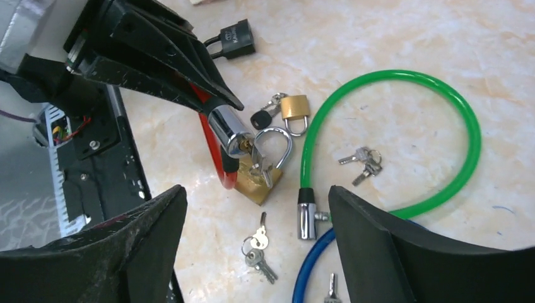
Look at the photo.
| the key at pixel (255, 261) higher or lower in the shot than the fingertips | lower |
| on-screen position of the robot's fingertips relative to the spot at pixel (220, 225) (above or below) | above |
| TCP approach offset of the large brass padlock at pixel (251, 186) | 0.105 meters |
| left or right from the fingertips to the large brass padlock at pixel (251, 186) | left |
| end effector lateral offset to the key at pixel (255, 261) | left by 0.010 meters |
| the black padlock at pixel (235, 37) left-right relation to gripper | left |
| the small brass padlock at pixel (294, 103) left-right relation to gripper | right |
